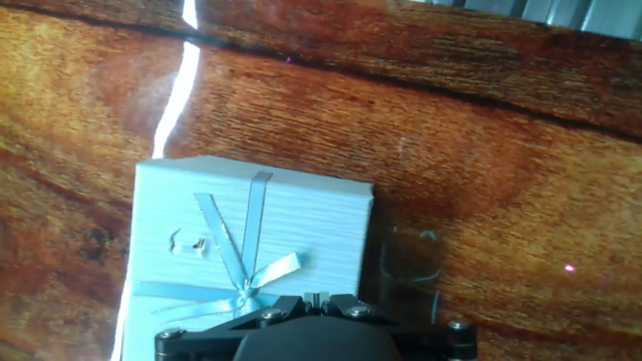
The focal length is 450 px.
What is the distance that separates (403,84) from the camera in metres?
0.343

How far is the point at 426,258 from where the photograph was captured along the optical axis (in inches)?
13.92

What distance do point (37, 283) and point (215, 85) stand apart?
0.274 m

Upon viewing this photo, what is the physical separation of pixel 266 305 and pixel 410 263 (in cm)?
12.3

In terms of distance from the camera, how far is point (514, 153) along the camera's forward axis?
0.330 meters

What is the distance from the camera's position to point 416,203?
351 millimetres

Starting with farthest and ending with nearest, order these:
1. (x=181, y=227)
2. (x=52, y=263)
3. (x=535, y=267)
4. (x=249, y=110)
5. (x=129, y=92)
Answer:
(x=52, y=263) > (x=129, y=92) > (x=249, y=110) > (x=535, y=267) > (x=181, y=227)

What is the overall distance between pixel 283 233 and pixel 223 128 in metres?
0.133

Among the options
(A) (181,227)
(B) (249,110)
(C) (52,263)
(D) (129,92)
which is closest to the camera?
(A) (181,227)

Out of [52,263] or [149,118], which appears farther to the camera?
[52,263]

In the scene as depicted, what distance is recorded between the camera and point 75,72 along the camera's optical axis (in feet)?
1.349

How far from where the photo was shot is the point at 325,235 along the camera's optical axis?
29.0 centimetres

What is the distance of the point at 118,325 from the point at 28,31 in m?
0.286

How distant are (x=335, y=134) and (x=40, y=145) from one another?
0.936 ft

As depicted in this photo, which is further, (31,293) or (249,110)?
(31,293)

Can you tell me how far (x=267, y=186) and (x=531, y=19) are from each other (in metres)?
0.218

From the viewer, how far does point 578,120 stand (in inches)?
12.50

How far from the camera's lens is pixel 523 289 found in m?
0.339

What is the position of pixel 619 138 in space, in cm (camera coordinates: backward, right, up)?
(-31.3, 20.3, 2.6)

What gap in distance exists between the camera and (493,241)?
1.116 feet

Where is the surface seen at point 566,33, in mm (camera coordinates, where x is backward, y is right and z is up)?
(-313, 166, 98)

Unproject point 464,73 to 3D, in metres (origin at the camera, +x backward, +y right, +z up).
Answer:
(-0.333, 0.103, 0.075)

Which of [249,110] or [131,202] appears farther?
[131,202]
